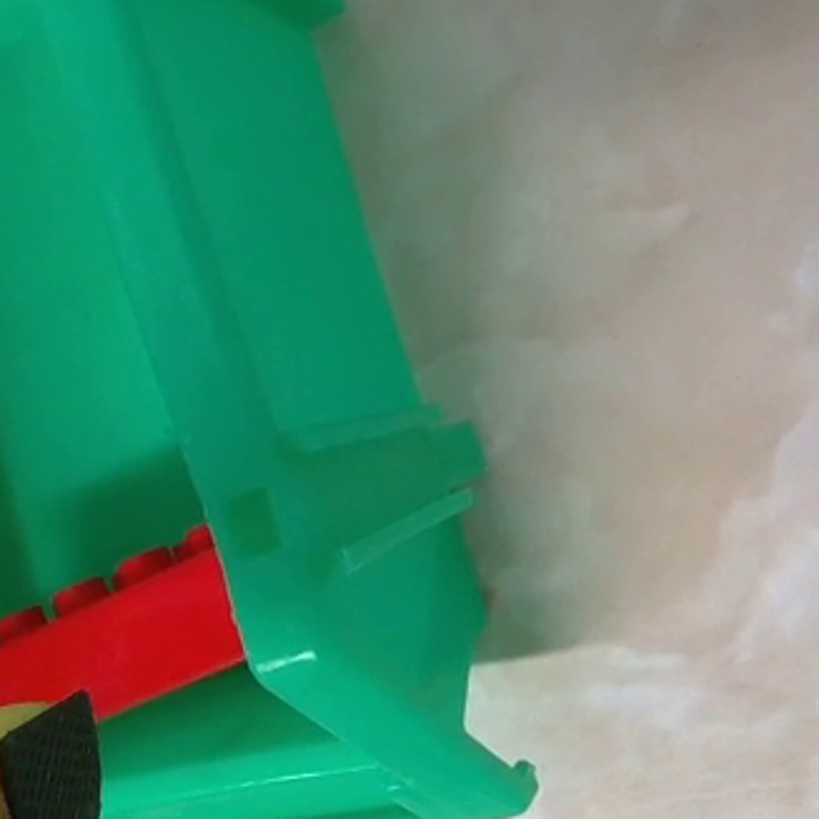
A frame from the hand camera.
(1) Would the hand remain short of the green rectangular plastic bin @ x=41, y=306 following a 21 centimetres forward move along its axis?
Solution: No
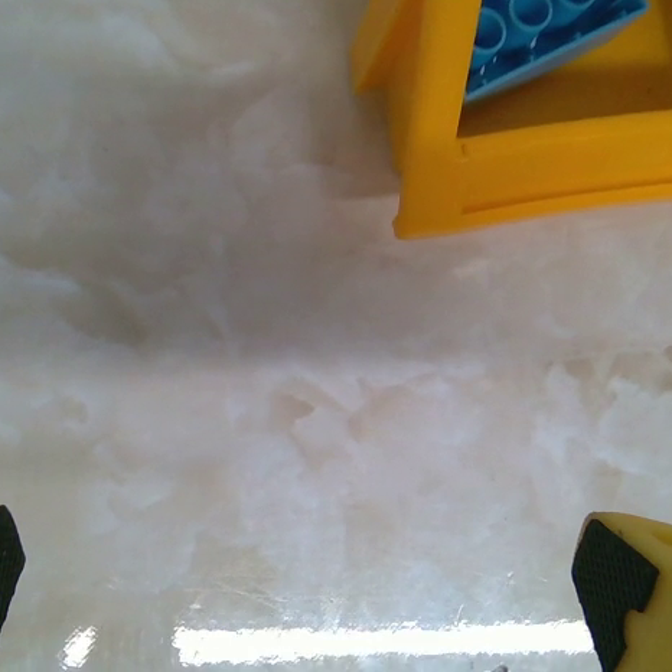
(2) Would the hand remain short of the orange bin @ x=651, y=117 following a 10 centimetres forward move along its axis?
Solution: No
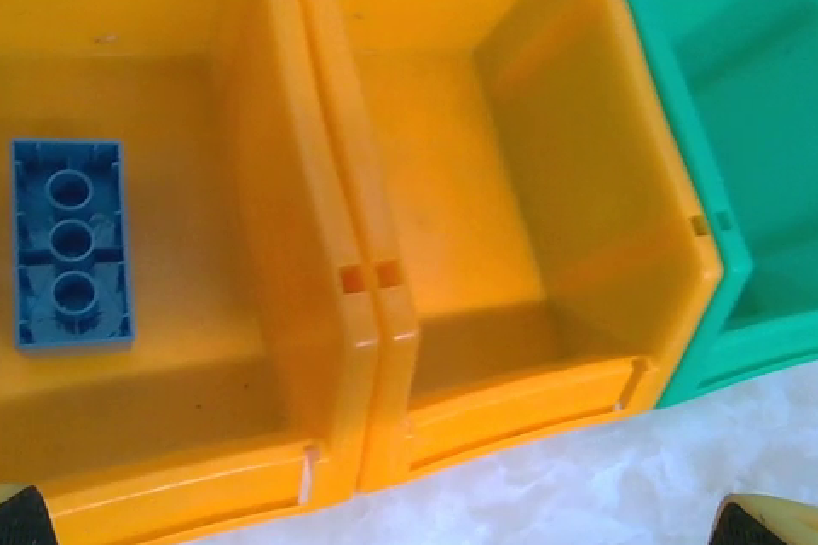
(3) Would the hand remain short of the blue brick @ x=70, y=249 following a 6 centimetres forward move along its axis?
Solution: Yes
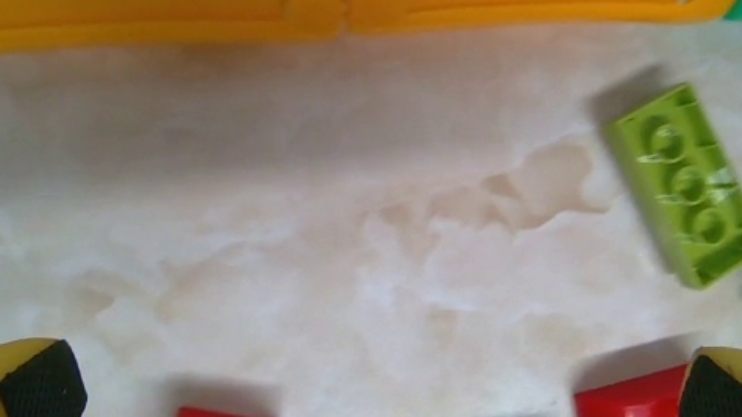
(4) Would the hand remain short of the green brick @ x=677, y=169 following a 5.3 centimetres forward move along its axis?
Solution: Yes
